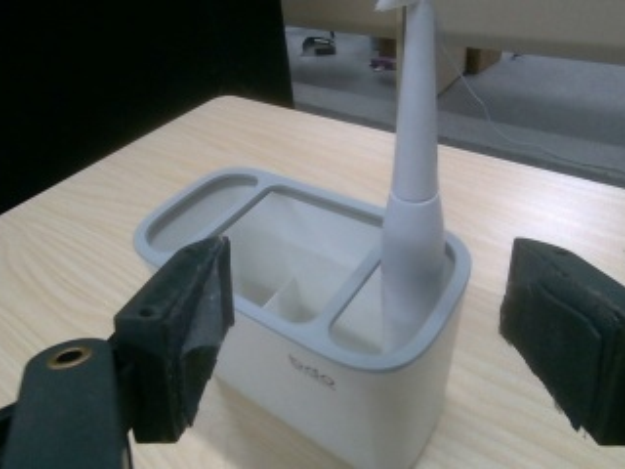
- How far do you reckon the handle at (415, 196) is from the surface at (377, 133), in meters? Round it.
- Estimated: 0.35 m.
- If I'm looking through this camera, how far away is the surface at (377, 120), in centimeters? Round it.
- 165 cm from the camera.
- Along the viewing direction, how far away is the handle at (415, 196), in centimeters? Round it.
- That's 13 cm.
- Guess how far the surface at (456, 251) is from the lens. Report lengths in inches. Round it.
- Close to 7 in.
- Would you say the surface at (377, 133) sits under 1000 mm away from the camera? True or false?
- true
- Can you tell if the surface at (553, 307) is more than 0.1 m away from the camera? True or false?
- false
